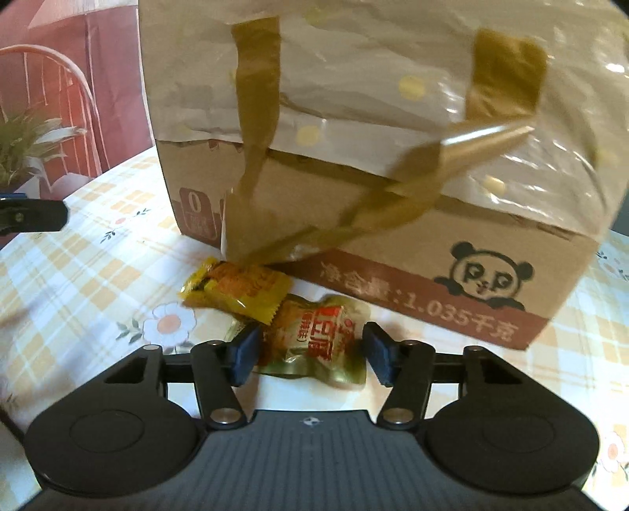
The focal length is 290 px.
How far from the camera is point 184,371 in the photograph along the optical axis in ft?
0.274

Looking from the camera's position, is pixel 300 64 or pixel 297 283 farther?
pixel 297 283

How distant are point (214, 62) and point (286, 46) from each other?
0.046m

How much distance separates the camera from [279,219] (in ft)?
0.533

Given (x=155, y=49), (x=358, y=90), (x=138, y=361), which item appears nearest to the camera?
(x=138, y=361)

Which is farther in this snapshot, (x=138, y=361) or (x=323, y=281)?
(x=323, y=281)

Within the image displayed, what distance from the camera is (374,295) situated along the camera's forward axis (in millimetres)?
174

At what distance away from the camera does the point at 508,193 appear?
0.317 feet

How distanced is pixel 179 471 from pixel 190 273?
185mm

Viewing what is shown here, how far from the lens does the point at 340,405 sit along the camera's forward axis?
132 millimetres

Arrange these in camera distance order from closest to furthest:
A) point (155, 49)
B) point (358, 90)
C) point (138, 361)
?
point (138, 361), point (358, 90), point (155, 49)

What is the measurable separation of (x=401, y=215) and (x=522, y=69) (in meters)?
0.080

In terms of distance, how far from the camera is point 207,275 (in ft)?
0.610

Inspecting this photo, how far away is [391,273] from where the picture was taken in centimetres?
15.7

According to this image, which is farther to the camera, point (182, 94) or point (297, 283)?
point (297, 283)

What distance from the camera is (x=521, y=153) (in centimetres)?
8.6

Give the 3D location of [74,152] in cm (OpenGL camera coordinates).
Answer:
(-41.1, 18.6, -36.0)

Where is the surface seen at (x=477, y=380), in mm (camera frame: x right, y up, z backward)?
(45, -33, -65)

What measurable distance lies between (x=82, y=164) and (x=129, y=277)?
0.368 metres

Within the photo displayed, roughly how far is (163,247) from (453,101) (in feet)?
0.774

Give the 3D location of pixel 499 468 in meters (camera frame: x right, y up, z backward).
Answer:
(0.034, -0.038, -0.034)

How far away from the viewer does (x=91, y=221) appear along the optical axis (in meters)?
0.274

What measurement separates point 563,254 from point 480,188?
5.7 cm
